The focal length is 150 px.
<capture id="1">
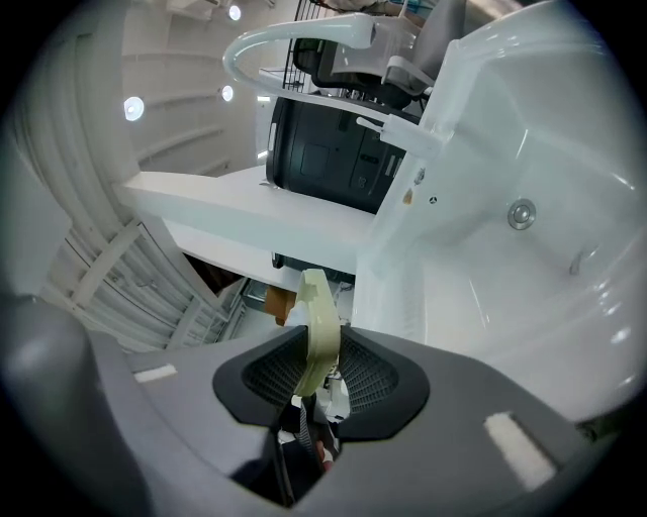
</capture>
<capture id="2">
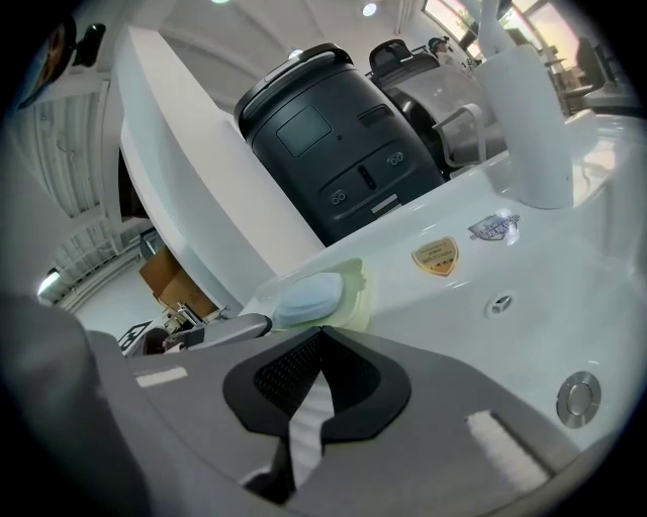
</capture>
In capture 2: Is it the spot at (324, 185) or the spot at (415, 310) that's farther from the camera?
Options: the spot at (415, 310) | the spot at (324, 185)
the spot at (324, 185)
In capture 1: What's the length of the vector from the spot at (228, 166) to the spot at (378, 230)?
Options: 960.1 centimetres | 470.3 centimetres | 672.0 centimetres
672.0 centimetres
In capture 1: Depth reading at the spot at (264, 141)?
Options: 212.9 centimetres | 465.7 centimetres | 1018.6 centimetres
465.7 centimetres
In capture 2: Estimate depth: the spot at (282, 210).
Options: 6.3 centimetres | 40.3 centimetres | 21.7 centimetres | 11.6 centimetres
40.3 centimetres
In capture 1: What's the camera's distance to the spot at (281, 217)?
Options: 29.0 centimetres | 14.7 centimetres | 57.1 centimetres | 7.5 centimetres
57.1 centimetres
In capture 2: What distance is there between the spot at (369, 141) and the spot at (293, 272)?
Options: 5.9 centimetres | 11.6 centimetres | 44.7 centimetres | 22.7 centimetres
44.7 centimetres
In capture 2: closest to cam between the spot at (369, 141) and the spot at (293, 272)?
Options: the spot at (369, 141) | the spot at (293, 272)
the spot at (293, 272)
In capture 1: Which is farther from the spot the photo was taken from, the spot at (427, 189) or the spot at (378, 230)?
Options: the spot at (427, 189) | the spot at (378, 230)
the spot at (378, 230)
